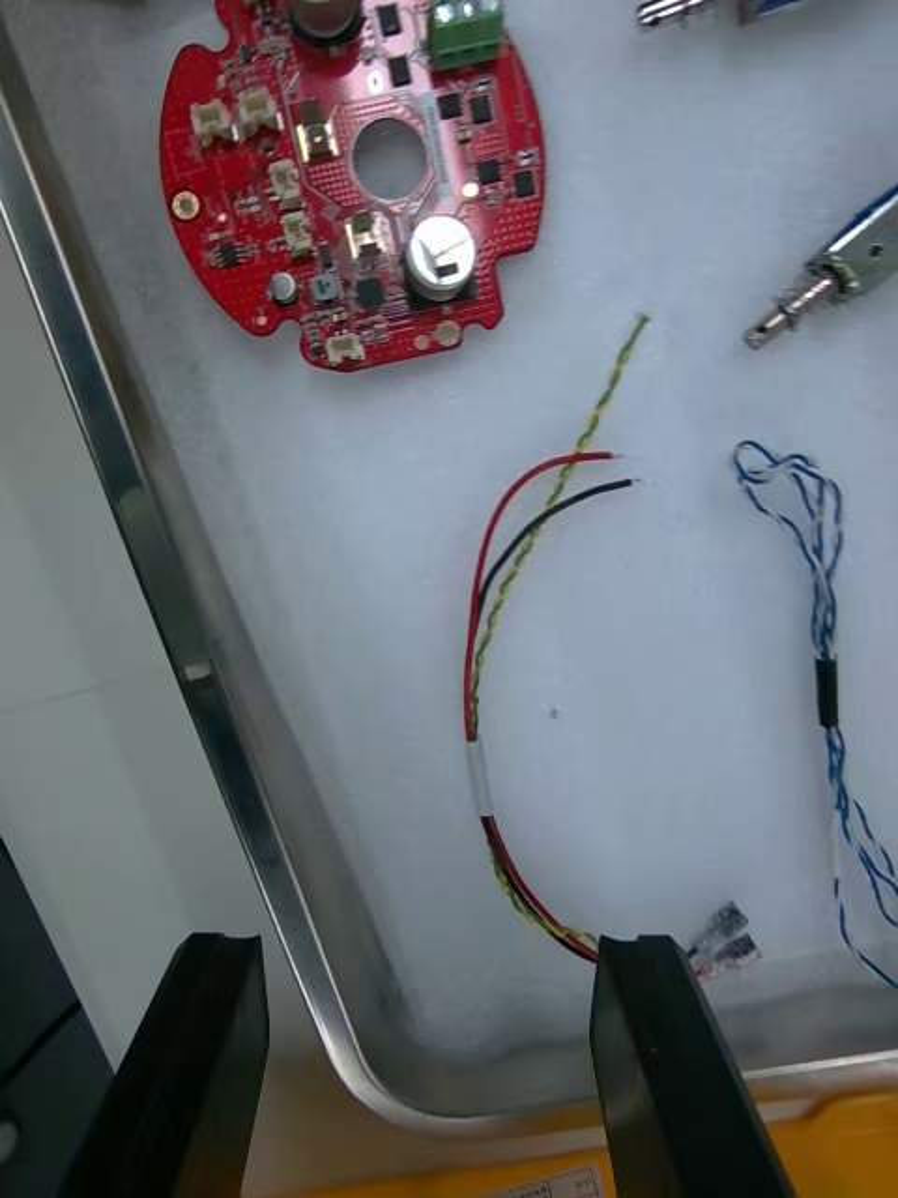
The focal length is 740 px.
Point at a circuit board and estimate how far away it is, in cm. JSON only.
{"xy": [260, 160], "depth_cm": 17.3}
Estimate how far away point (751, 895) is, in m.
0.221
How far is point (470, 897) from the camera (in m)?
0.229
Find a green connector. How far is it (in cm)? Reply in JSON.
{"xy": [457, 34], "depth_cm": 16.4}
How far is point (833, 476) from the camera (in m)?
0.191
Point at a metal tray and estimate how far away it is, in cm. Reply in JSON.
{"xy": [650, 714], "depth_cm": 21.1}
